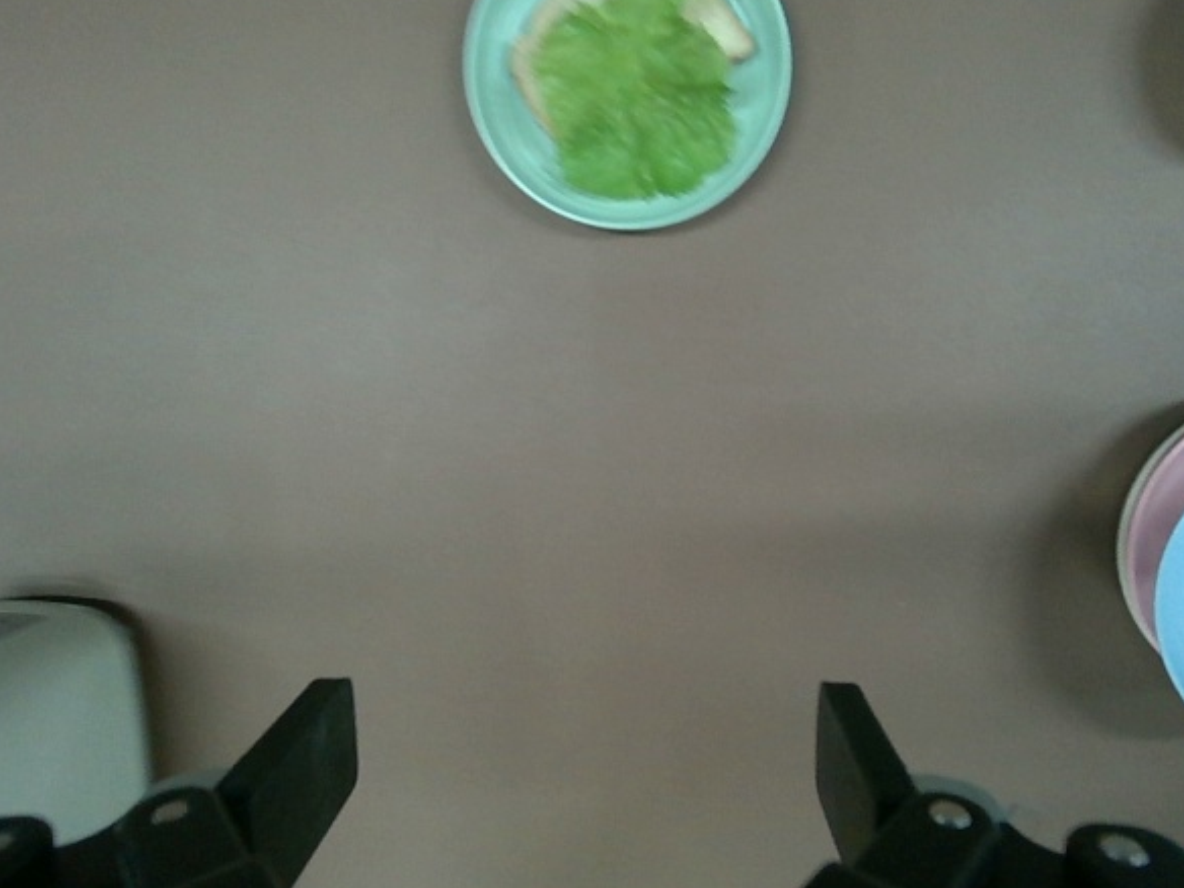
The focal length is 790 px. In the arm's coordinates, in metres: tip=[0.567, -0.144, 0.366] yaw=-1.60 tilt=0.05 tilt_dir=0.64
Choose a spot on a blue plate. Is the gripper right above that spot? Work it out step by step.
Blue plate: pixel (761, 100)
Going straight down, the gripper lands at: (638, 499)
Gap right in the image: about 0.083 m
Gap up in the image: about 0.251 m
Image right, in the arm's axes = (cos(yaw), sin(yaw)) = (cos(-1.60), sin(-1.60)) = (-0.029, -1.000)
Image up, in the arm's axes = (-sin(yaw), cos(yaw)) = (1.000, -0.029)
Move = gap right * image right + gap up * image up = 0.083 * (-0.029, -1.000) + 0.251 * (1.000, -0.029) = (0.249, -0.090) m
Goal = tip + move = (0.567, -0.144) + (0.249, -0.090) = (0.816, -0.234) m
Length of the move = sqrt(0.249^2 + (-0.090)^2) = 0.265 m
Lined up (within 0.02 m)? 0.265 >= 0.02, so no
